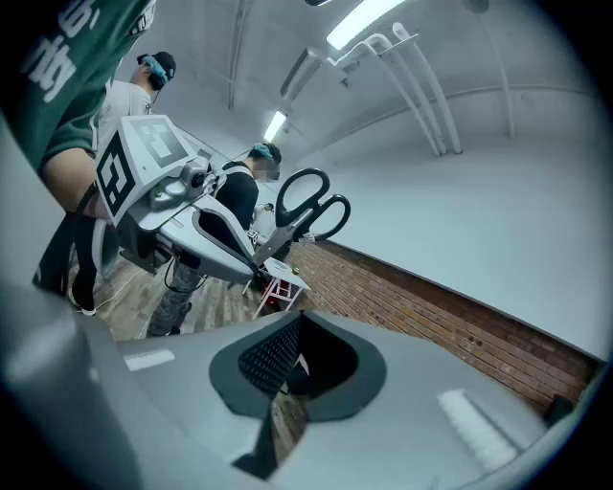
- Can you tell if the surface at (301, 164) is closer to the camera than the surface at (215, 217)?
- no
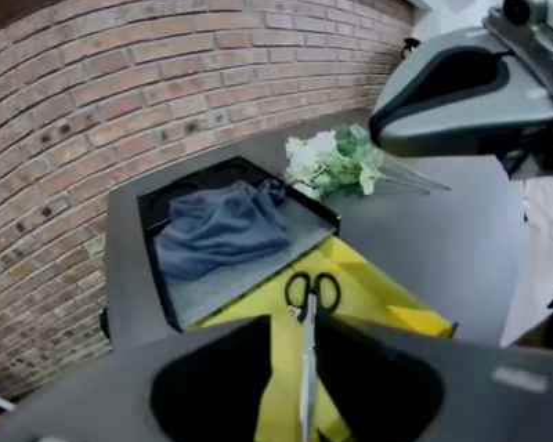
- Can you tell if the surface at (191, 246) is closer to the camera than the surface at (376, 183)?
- yes
